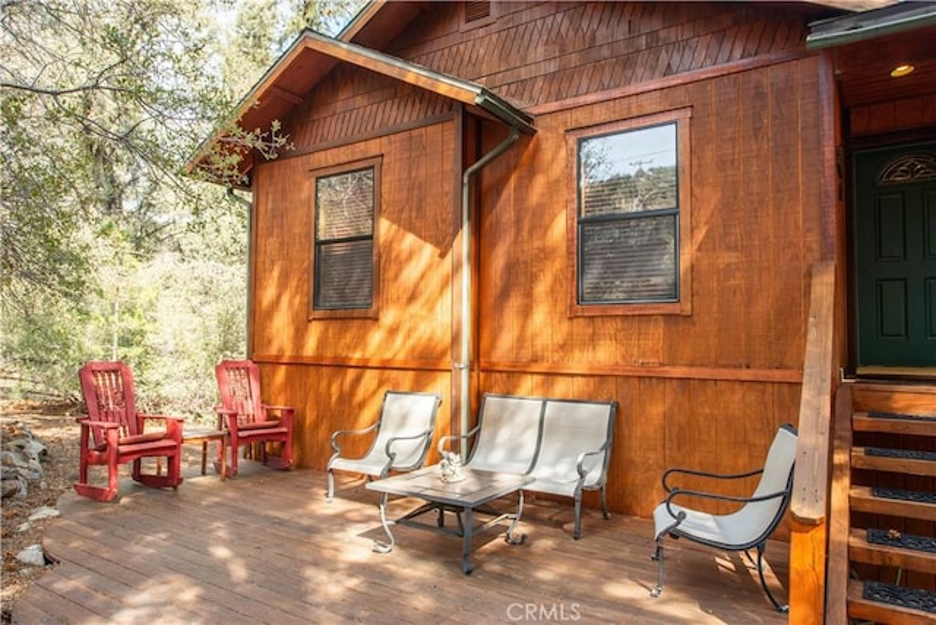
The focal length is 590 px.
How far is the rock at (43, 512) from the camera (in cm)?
452.3
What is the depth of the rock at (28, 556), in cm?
361.0
